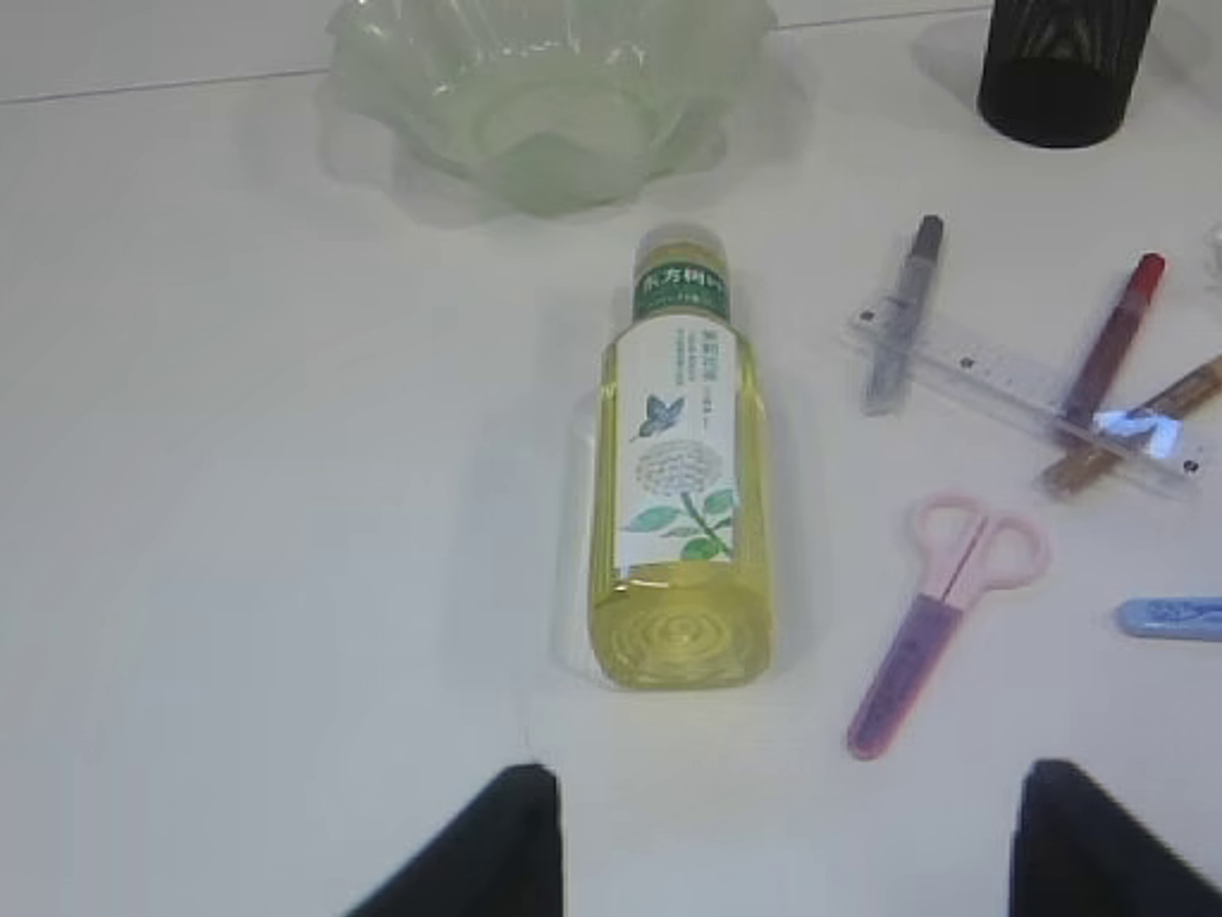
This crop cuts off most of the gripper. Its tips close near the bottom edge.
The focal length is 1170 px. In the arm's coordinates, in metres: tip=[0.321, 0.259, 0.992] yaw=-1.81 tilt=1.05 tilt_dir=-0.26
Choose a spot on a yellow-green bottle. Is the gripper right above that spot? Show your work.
Yellow-green bottle: pixel (681, 493)
Going straight down, the gripper lands: below the image
Offset right in the image: about -0.024 m
Offset up in the image: about 0.204 m
Image right, in the arm's axes = (cos(yaw), sin(yaw)) = (cos(-1.81), sin(-1.81)) = (-0.237, -0.972)
Image up, in the arm's axes = (-sin(yaw), cos(yaw)) = (0.972, -0.237)
Move = offset right * image right + offset up * image up = -0.024 * (-0.237, -0.972) + 0.204 * (0.972, -0.237) = (0.204, -0.025) m
New position = tip + move = (0.321, 0.259) + (0.204, -0.025) = (0.525, 0.234) m
Distance to move = sqrt(0.204^2 + (-0.025)^2) = 0.206 m
Lined up (within 0.02 m)? 0.206 >= 0.02, so no
